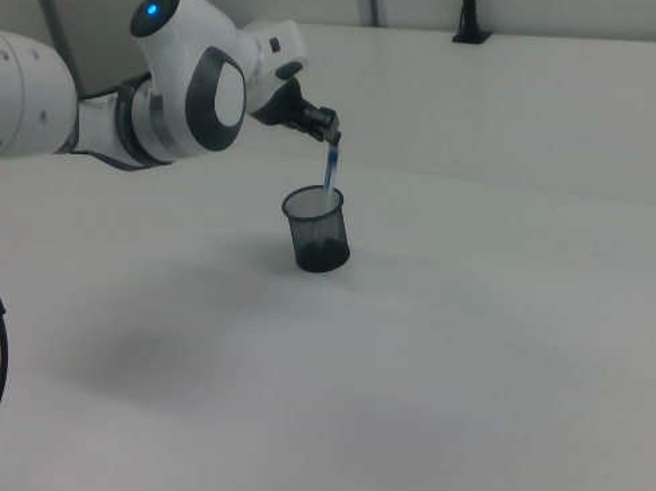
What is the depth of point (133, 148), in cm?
90.6
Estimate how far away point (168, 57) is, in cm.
86.3
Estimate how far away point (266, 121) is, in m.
1.040
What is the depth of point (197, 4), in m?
0.886
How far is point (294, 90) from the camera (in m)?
1.032
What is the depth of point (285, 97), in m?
1.020
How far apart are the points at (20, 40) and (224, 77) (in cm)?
24.7
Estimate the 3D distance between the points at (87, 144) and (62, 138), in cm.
16.4
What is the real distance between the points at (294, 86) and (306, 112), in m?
0.040
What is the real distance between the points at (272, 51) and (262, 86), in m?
0.043
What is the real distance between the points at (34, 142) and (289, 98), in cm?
39.5
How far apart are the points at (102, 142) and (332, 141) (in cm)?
34.9
